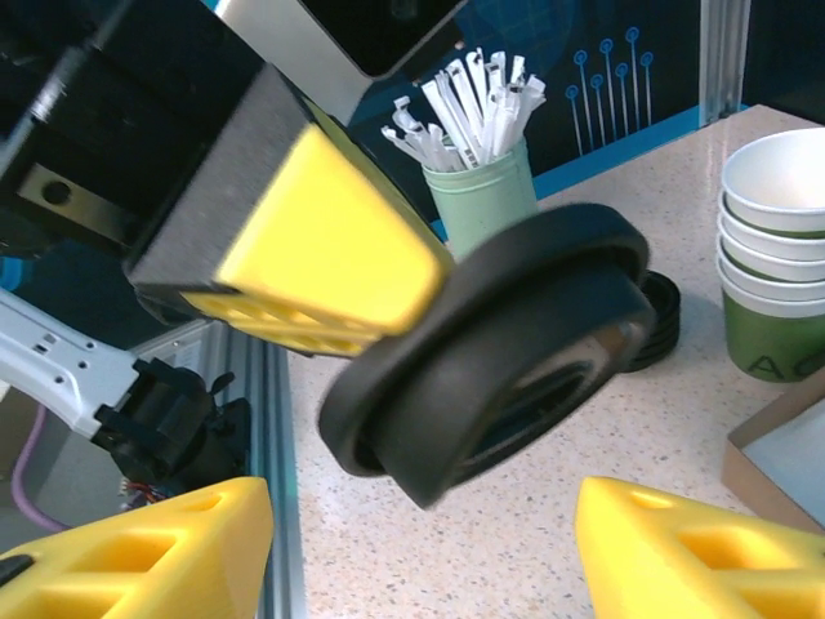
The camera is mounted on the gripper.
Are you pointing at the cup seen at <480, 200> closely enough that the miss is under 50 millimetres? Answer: no
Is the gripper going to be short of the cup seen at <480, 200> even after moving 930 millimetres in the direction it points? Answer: no
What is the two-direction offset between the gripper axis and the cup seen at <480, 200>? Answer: right: 61 millimetres, down: 47 millimetres
